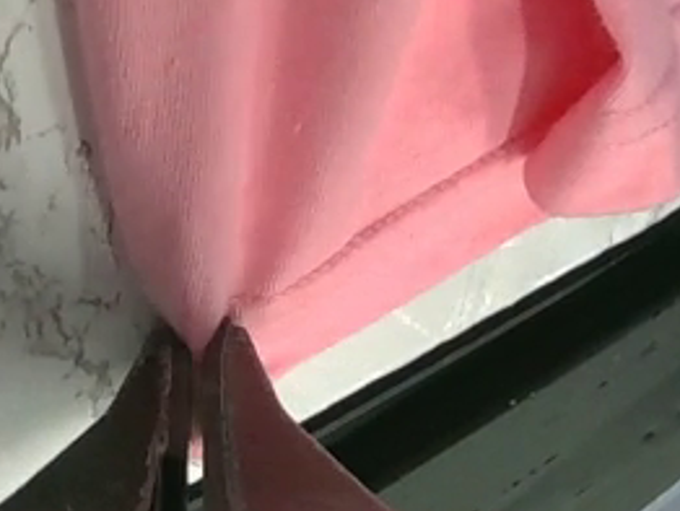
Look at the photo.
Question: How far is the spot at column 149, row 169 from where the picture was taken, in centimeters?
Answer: 12.2 centimeters from the camera.

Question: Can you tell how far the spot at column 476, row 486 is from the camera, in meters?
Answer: Somewhere near 0.263 meters.

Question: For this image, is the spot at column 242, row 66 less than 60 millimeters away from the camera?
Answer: no

